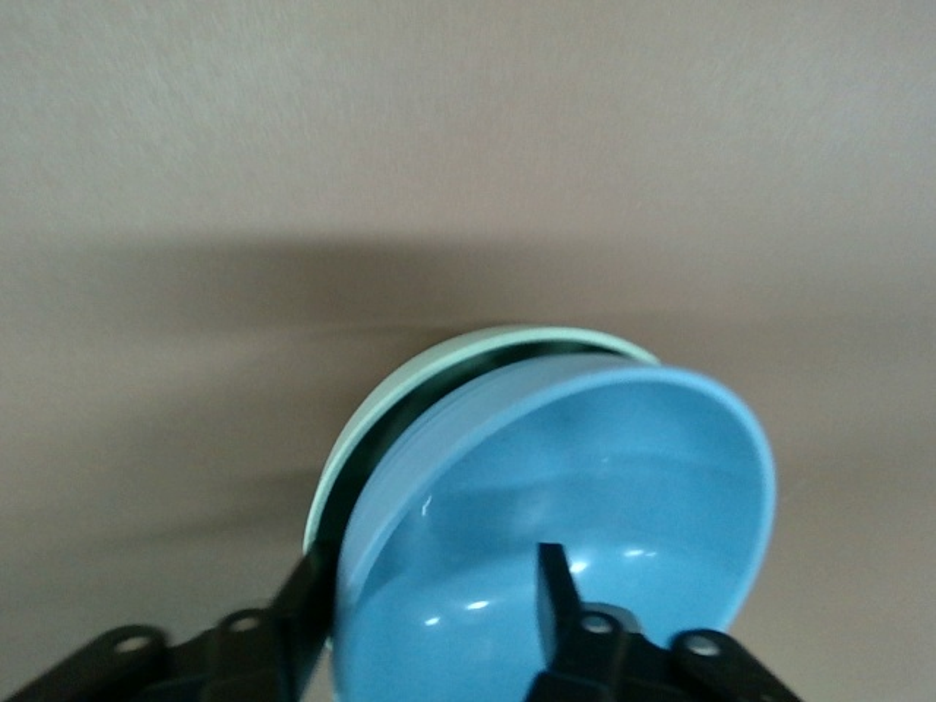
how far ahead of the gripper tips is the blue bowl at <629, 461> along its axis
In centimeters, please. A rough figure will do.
4 centimeters.
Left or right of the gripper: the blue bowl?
Right.
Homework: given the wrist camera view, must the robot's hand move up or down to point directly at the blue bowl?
Up.
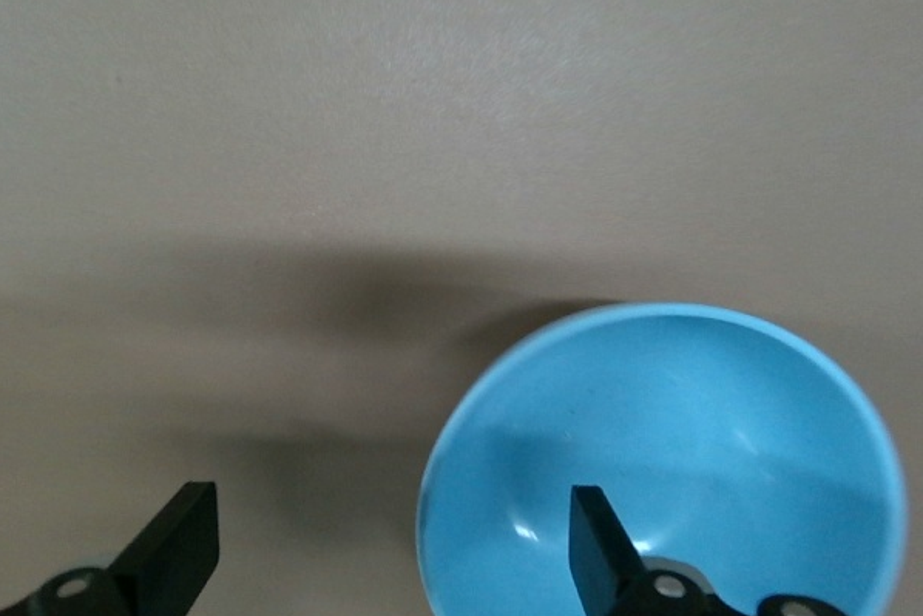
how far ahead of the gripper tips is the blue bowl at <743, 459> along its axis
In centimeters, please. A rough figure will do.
4 centimeters.
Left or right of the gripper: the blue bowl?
Right.
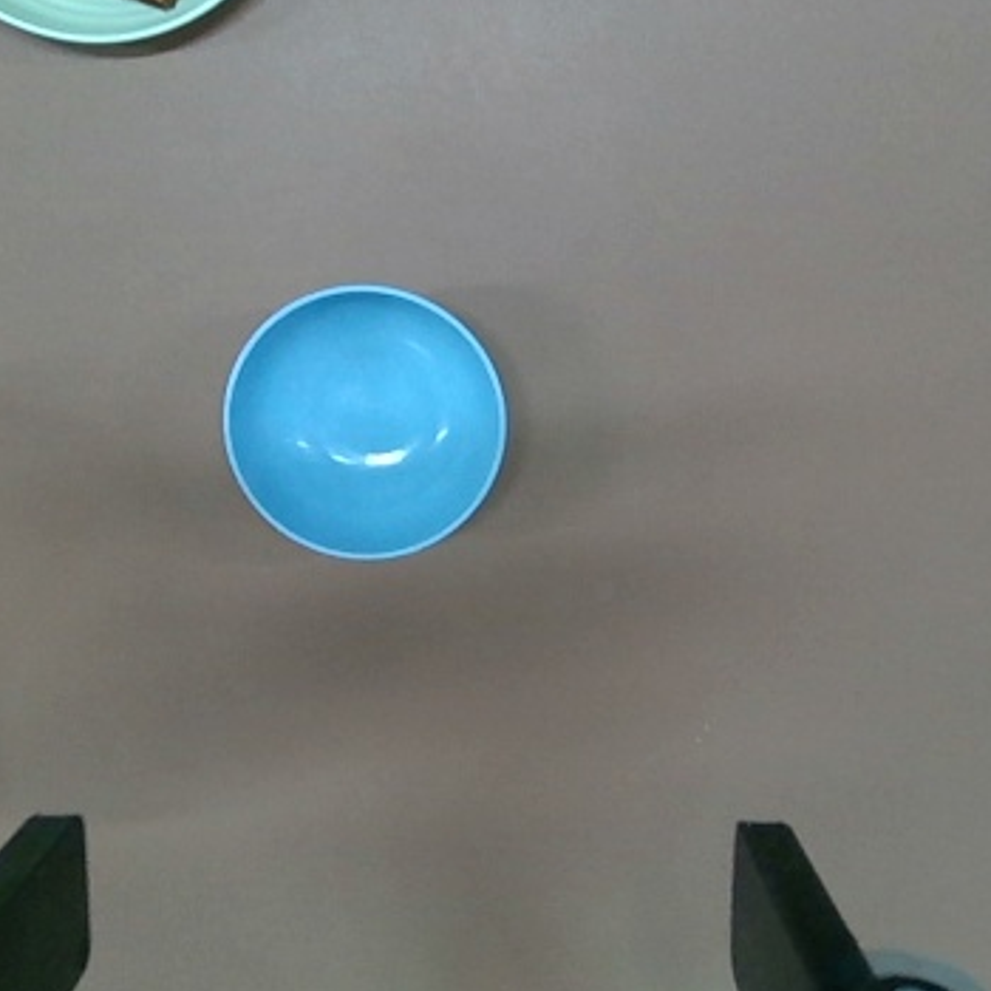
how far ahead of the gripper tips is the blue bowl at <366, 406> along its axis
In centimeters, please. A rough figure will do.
41 centimeters.
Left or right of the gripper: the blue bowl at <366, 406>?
Left.
